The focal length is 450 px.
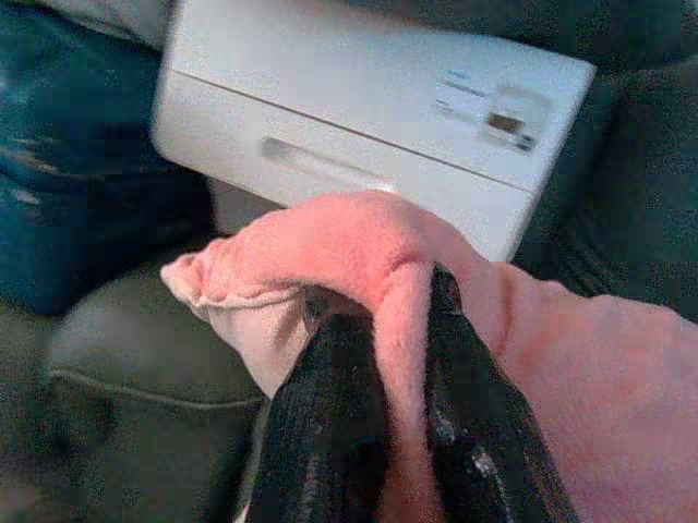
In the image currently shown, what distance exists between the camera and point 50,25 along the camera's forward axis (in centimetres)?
45.4

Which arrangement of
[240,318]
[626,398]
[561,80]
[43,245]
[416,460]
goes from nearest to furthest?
[416,460] → [626,398] → [240,318] → [561,80] → [43,245]

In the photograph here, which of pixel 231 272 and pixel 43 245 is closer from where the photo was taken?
pixel 231 272

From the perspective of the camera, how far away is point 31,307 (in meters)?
0.485

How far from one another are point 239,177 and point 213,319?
11.71 inches

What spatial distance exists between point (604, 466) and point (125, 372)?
0.402 metres

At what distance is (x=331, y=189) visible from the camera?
40.3 cm

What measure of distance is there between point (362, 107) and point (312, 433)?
1.170 ft

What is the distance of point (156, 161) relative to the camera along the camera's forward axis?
46.9 cm

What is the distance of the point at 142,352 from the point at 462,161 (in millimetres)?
328

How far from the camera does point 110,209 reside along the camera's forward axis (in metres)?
0.456

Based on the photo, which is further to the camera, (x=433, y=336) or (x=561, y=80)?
(x=561, y=80)

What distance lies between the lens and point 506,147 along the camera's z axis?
1.206 ft

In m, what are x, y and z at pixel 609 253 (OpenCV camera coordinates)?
(0.404, -0.015, 0.705)

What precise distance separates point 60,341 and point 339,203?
459 millimetres

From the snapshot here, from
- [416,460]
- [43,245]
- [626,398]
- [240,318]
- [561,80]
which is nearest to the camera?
[416,460]

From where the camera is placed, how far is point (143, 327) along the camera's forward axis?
40.7cm

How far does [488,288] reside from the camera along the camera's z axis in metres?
0.116

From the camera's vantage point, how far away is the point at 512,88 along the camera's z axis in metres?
0.359

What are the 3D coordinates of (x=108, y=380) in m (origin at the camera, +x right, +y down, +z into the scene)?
(-0.224, 0.107, 0.398)

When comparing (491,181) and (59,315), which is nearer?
(491,181)

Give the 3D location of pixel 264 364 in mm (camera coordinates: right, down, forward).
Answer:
(-25, 28, 122)
